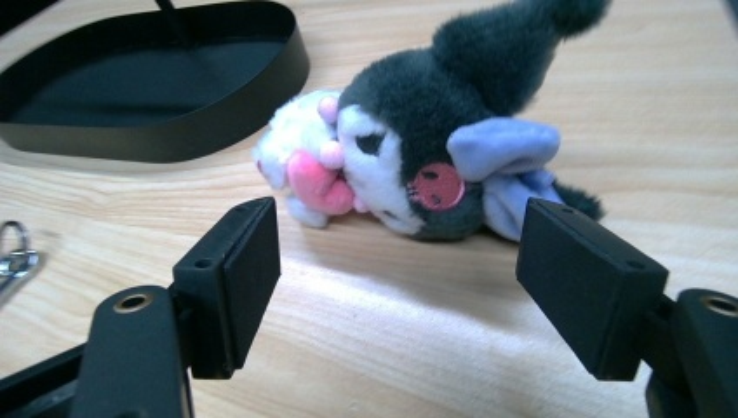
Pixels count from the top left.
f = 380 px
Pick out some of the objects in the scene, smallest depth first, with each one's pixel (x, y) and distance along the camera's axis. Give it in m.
black and white plush toy: [429, 141]; 0.125 m
small white pink plush: [300, 154]; 0.149 m
silver metal keyring: [23, 235]; 0.208 m
black tray: [188, 82]; 0.302 m

